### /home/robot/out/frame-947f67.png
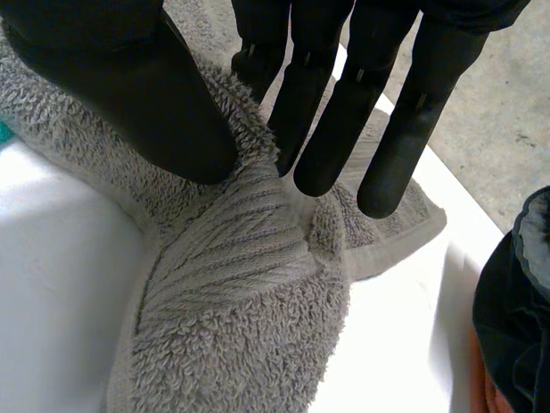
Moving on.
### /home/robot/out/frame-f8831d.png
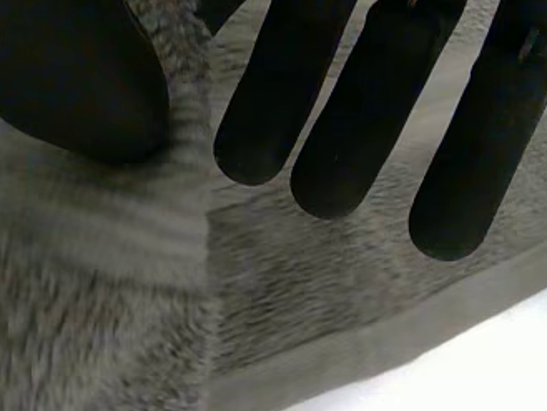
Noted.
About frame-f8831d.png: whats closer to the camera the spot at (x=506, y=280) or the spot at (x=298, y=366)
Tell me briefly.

The spot at (x=298, y=366).

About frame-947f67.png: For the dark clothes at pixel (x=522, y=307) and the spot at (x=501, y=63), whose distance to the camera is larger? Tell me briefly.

Looks like the spot at (x=501, y=63).

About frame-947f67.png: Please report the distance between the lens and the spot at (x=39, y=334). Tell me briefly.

About 3.7in from the camera.

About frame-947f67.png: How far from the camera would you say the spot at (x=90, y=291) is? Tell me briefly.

4.3in, roughly.

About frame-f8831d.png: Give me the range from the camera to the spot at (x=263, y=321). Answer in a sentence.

It's roughly 8.1in from the lens.

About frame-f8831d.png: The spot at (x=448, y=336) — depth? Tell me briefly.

Looks like 9.5in.

